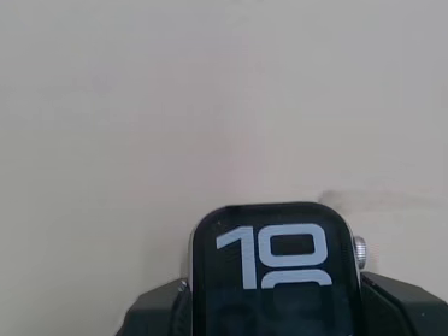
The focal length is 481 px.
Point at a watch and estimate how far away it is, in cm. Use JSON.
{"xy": [276, 294], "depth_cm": 9.4}
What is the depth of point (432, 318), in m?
0.07
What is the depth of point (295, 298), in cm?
9.4
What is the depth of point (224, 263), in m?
0.10
